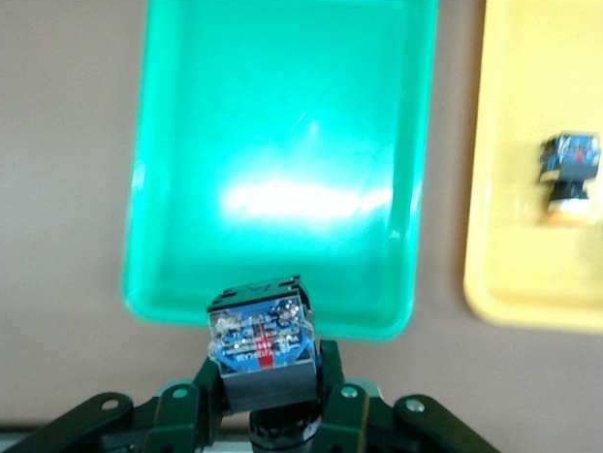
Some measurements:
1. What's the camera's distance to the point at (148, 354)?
0.344 meters
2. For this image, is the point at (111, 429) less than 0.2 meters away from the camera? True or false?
True
